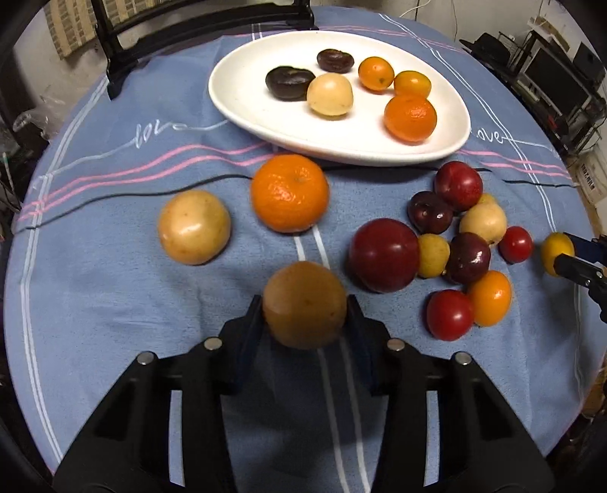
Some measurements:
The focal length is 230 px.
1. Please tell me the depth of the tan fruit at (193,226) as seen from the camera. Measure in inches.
4.6 inches
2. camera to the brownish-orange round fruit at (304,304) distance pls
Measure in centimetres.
10.1 centimetres
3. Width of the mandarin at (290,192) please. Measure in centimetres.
4.5 centimetres
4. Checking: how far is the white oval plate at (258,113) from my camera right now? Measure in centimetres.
17.2 centimetres
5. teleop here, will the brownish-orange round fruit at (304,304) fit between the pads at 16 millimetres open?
No
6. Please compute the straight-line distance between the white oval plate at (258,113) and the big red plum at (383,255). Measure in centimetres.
15.1 centimetres
